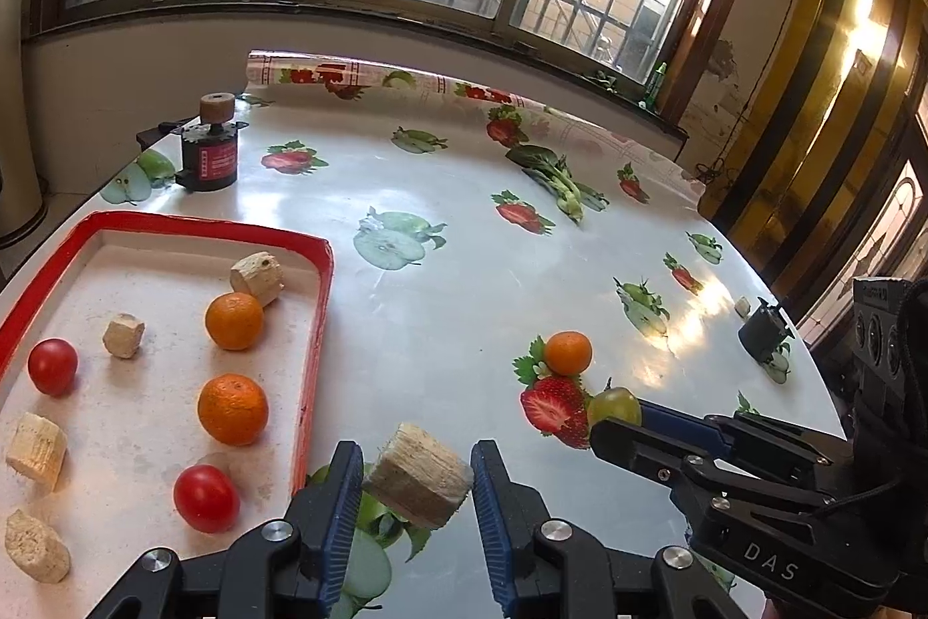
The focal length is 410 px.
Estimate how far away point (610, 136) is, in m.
0.598
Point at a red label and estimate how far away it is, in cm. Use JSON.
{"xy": [214, 159], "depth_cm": 31.9}
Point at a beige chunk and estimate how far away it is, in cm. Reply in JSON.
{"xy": [419, 476], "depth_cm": 11.1}
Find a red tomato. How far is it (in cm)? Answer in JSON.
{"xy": [203, 494], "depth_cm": 14.8}
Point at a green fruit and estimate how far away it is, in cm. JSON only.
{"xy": [619, 404], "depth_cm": 16.6}
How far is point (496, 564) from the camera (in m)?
0.081
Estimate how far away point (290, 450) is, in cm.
20.3
